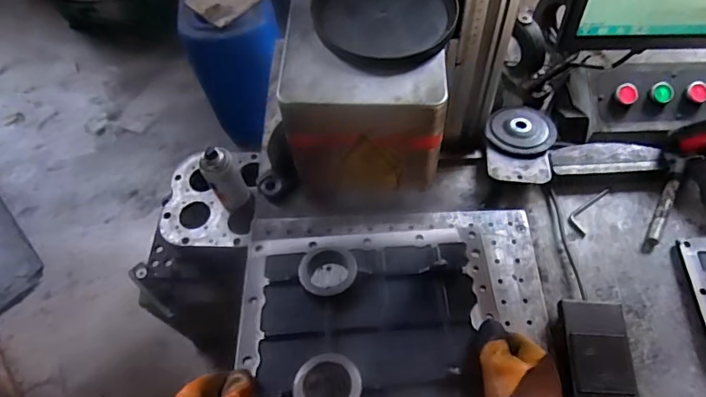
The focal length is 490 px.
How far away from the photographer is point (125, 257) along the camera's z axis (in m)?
1.441

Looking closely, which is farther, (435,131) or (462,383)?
(462,383)

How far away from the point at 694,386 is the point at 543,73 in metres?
0.434

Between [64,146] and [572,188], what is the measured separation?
1.622 metres

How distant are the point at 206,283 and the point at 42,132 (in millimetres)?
1033

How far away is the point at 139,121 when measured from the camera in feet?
5.704

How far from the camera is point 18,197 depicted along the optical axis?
1.731 meters

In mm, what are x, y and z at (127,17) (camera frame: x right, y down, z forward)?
(-830, -672, 1893)

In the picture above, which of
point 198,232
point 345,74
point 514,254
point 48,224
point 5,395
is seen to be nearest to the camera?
point 345,74

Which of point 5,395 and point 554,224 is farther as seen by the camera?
point 5,395

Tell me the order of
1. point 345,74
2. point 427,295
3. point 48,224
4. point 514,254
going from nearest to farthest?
point 345,74 < point 427,295 < point 514,254 < point 48,224

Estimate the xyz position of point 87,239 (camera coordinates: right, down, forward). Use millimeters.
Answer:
(-784, 123, 1532)

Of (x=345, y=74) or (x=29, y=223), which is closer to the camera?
(x=345, y=74)

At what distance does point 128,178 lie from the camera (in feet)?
5.345

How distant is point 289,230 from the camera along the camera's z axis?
609mm

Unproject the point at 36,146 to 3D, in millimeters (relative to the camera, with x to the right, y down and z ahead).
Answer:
(-1012, -169, 1678)

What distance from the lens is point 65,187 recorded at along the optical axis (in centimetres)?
163.6

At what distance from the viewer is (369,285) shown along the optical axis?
0.485 meters

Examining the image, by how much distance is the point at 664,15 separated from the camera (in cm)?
42.6

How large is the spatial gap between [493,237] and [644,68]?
32.8cm

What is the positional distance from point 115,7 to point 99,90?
1.122ft

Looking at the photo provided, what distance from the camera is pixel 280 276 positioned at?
501 mm

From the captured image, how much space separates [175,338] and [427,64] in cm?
124.5
